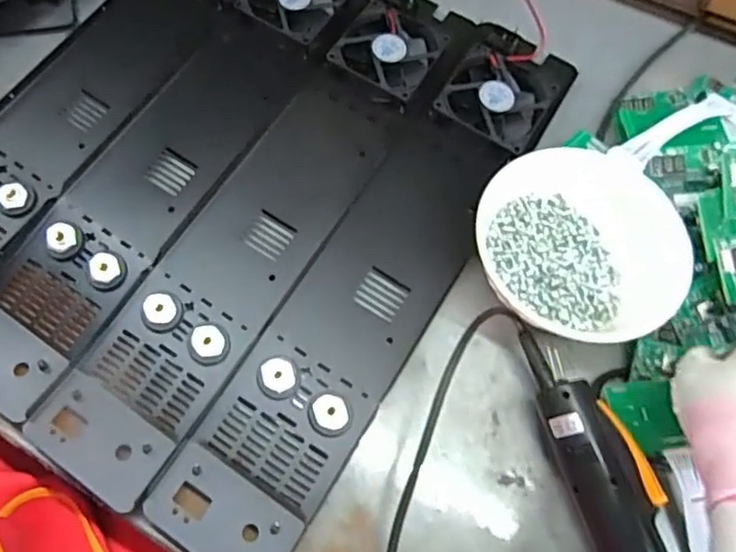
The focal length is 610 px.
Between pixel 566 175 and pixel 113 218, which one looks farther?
pixel 566 175

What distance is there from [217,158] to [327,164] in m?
0.091

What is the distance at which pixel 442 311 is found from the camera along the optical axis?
18.86 inches

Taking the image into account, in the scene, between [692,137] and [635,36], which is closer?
[692,137]

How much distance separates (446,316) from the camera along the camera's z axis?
47.9 centimetres

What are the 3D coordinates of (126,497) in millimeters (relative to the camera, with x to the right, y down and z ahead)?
(-158, 144, 386)

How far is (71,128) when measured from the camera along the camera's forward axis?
0.481 metres

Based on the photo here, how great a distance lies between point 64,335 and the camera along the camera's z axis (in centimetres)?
43.4

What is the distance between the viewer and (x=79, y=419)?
40.2cm

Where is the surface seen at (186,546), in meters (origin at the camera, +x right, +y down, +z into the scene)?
(-0.116, 0.171, 0.382)

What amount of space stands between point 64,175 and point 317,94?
225 millimetres

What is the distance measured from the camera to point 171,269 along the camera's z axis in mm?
452

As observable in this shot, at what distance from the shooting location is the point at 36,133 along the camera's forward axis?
47.5 centimetres

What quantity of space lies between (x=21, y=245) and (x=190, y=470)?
21.7 cm

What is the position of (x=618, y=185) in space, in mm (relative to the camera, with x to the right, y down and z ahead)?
(188, -71, 507)

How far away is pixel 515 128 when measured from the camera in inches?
20.66

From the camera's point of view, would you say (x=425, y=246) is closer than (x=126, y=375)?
No

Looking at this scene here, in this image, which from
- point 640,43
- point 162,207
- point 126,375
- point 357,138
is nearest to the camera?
point 126,375

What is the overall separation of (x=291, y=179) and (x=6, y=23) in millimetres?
315

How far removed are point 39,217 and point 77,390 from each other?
14.3 centimetres

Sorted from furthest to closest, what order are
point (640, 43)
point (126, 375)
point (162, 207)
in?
point (640, 43)
point (162, 207)
point (126, 375)

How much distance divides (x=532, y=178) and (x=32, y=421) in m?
0.406

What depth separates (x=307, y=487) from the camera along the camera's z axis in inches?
16.28
